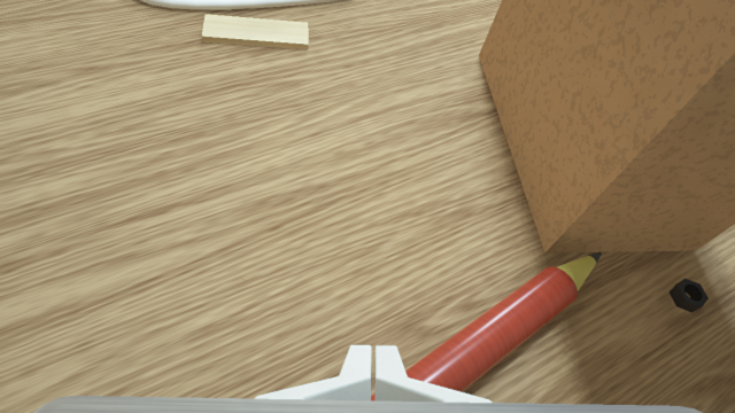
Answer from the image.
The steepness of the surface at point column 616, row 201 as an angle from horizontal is 90°.
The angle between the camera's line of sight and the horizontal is 55°.
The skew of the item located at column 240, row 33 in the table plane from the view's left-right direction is 5°.
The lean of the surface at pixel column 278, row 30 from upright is 90°.
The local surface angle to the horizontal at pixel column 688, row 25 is 90°.
